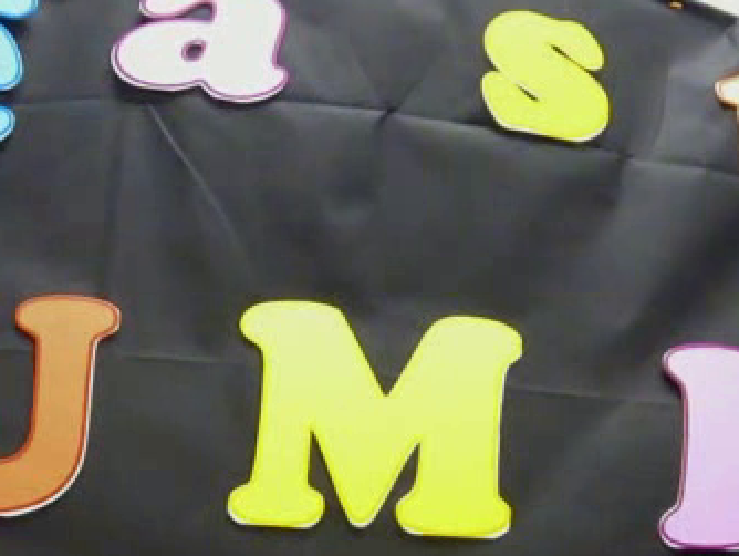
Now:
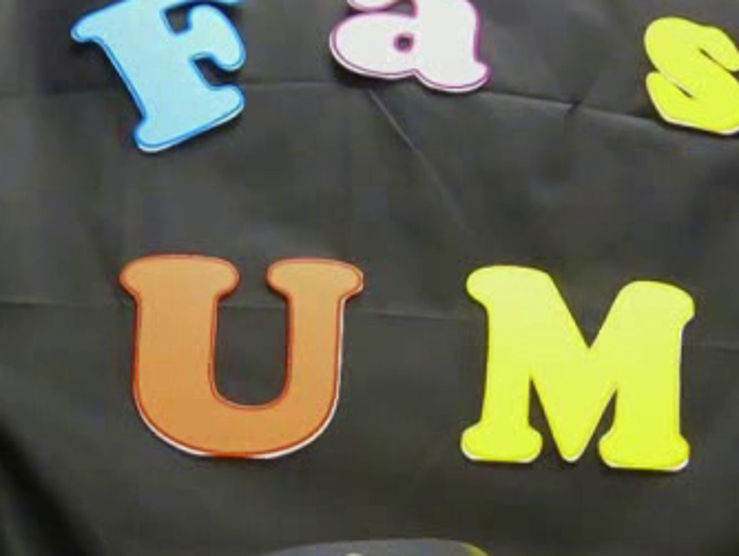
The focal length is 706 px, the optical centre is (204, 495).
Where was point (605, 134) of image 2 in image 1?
[422, 145]
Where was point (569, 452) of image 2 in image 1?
[359, 517]
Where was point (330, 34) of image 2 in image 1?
[115, 45]
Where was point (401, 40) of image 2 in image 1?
[191, 48]
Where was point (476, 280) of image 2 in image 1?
[252, 317]
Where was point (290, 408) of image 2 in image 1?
[34, 462]
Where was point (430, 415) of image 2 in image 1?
[193, 472]
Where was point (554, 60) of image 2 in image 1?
[371, 63]
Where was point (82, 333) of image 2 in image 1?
out of view
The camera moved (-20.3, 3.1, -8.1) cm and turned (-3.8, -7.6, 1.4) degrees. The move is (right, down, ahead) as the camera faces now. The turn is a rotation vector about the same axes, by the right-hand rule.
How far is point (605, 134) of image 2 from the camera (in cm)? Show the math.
Match in image 1: (422, 145)
Lens distortion: too large to triangulate
Depth ≈ 72.8 cm
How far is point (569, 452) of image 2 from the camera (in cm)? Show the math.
Match in image 1: (359, 517)
Lens distortion: too large to triangulate
Depth ≈ 83.4 cm
